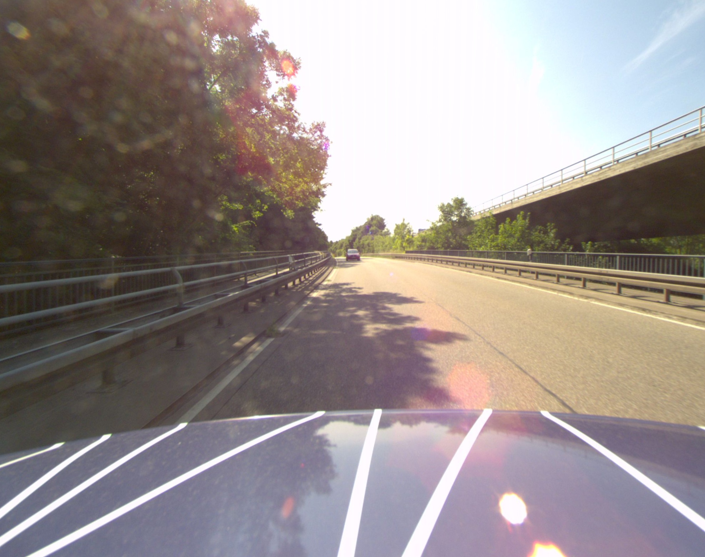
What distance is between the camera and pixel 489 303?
880 centimetres

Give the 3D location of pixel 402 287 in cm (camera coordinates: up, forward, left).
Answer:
(-35, 1297, -208)

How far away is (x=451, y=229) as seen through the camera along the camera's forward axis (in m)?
30.9

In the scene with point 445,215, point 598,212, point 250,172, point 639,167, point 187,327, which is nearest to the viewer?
point 187,327

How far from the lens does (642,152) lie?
15.1 metres

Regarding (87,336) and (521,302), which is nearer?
(87,336)

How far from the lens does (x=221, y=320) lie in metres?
5.71

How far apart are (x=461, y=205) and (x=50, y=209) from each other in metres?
31.2

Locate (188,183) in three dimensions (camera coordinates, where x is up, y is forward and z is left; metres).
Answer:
(3.80, 13.12, 6.37)

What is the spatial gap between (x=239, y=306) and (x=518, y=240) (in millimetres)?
19847

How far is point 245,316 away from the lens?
7.60 meters

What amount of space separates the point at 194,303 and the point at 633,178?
22.8 meters

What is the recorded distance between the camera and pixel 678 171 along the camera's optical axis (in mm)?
15266

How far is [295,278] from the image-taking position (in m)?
11.2

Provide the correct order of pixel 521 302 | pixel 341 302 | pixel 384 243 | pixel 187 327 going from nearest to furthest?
pixel 187 327, pixel 521 302, pixel 341 302, pixel 384 243

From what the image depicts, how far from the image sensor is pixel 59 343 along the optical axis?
594 centimetres

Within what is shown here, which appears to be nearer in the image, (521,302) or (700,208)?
(521,302)

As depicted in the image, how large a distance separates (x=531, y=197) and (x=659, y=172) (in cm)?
998

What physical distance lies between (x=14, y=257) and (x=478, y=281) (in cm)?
1413

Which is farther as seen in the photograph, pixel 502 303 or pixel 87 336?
pixel 502 303

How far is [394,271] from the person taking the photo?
21.9 metres

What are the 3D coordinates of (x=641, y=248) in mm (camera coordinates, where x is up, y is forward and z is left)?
(5554, 57157, -55342)

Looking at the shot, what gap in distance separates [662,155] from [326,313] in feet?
57.6
